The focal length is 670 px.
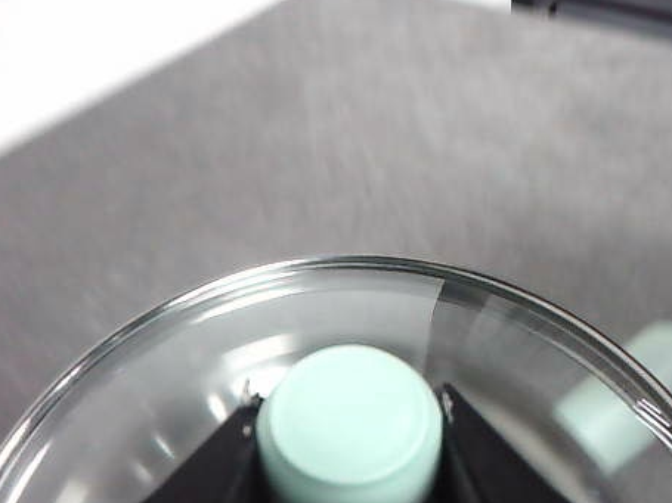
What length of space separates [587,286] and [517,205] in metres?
0.089

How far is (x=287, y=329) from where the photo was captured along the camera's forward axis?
0.184 m

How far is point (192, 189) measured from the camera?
51.8 centimetres

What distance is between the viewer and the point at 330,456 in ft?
0.328

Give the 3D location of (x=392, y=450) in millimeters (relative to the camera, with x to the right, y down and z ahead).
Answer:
(8, 30, 101)

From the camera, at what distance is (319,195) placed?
0.508 metres

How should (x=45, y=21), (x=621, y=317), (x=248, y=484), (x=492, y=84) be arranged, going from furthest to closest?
(x=492, y=84) → (x=45, y=21) → (x=621, y=317) → (x=248, y=484)

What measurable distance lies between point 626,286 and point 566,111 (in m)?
0.216

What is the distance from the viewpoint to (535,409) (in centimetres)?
17.8

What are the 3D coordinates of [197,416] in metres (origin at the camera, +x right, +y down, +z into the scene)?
(-0.036, 0.043, 0.173)

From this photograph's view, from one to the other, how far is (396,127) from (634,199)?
0.200 metres

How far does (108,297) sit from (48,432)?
0.287 meters

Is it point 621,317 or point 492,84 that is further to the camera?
point 492,84

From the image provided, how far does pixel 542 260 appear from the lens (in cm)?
44.6

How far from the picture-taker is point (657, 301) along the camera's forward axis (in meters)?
0.415

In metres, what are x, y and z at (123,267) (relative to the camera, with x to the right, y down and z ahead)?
(-0.143, 0.011, 0.455)

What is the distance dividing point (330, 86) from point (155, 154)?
178 millimetres

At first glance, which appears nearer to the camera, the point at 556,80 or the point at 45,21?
the point at 45,21

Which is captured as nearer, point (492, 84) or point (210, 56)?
point (492, 84)

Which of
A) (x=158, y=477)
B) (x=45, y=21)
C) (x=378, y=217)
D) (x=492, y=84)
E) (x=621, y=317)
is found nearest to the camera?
(x=158, y=477)

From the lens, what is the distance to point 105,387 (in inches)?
6.63

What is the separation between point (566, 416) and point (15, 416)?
0.307 meters

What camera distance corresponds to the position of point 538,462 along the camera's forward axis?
0.174 meters
